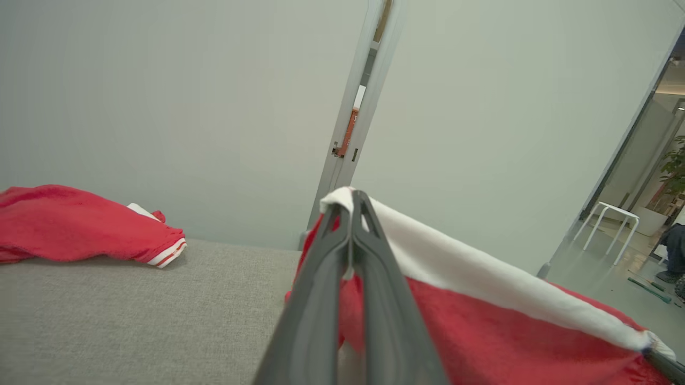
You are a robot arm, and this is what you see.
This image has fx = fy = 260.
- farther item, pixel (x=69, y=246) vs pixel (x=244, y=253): Pixel (x=244, y=253).
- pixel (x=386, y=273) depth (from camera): 0.069m.
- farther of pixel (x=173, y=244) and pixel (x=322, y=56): Pixel (x=322, y=56).
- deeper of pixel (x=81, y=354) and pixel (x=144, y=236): Pixel (x=144, y=236).
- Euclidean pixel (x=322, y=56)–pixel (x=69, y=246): 0.538m.
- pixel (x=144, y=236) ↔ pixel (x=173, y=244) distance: 0.033m.
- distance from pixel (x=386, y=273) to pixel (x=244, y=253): 0.360m.
